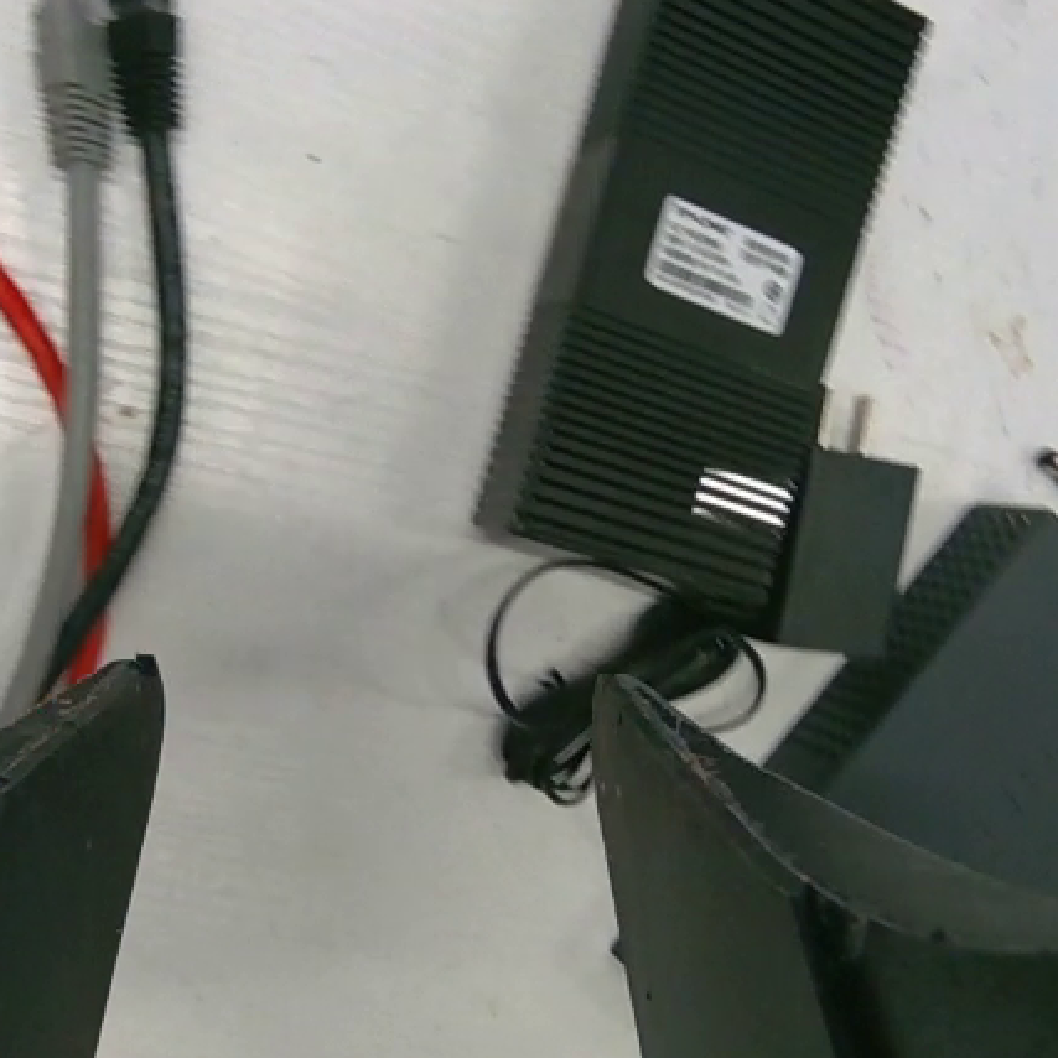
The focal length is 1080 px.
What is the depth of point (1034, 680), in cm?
27.6
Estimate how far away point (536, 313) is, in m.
0.245
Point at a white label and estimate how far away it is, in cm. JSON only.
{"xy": [724, 268], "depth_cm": 23.9}
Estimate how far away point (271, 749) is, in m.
0.245
